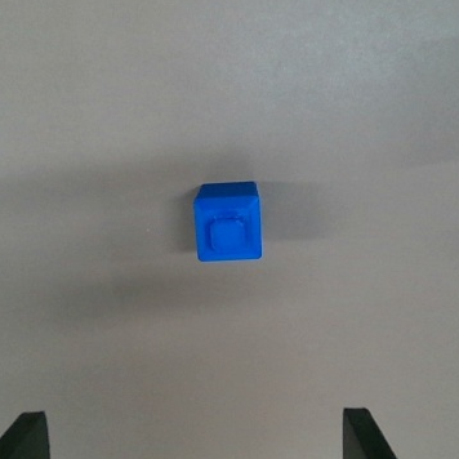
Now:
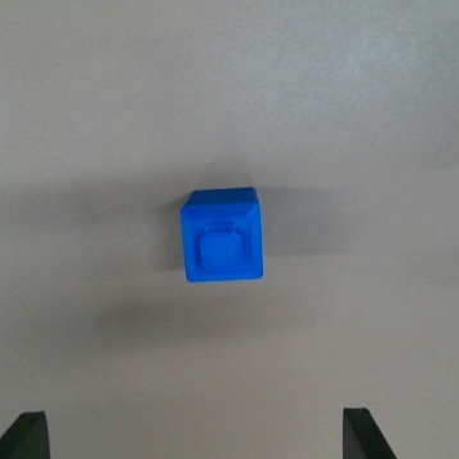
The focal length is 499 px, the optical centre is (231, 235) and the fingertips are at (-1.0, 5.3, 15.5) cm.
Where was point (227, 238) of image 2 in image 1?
[232, 225]
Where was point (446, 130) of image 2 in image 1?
[419, 134]
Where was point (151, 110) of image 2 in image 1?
[165, 114]
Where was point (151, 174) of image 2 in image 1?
[165, 169]
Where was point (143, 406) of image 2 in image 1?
[154, 369]
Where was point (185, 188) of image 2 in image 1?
[195, 182]
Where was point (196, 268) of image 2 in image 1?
[207, 250]
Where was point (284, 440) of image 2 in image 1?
[281, 398]
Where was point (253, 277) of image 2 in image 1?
[253, 258]
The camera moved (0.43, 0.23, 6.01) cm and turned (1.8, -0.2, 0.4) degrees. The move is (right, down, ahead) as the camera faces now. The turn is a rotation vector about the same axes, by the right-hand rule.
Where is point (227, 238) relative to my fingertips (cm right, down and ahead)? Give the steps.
Match in image 1: (232, 225)
Lens distortion: small
With the camera's turn undone = (232, 225) rotated by (-1.8, 0.2, -0.4) degrees = (234, 241)
Shift in x = 234 - 227 = 7 px, too small to triangulate
Estimated depth ≈ 27.6 cm
Right of the camera = (x - centre x) · depth / focal length = (227 - 231) · 27.6 / 499 = -0.2 cm
Down from the camera = (y - centre y) · depth / focal length = (238 - 235) · 27.6 / 499 = 0.2 cm
Offset = (right, down, depth) - fingertips = (-0.2, 0.2, 27.6) - (-1.0, 5.3, 15.5) = (0.8, -5.1, 12.1) cm
Is that point where the fingertips would close? no
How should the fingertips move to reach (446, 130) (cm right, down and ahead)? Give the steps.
Match in image 1: (419, 134)
Lens distortion: small
With the camera's turn undone = (419, 134) rotated by (-1.8, 0.2, -0.4) degrees = (419, 149)
Shift in x = 419 - 446 = -27 px
Pixels from centre = 419 - 231 = 188 px
Depth = (focal length · move right - pixels from centre · move ahead) / shift = (499 · 0.43 - 188 · 6.01) / (-27) = (214.57 - 1129.88) / (-27) = -915.31 / (-27) = 33.9 cm
Right of the camera ≈ 14.8 cm
Down from the camera ≈ -7.2 cm
Offset = (right, down, depth) - fingertips = (14.8, -7.2, 33.9) - (-1.0, 5.3, 15.5) = (15.8, -12.5, 18.4) cm
Is that point where the fingertips would close? no
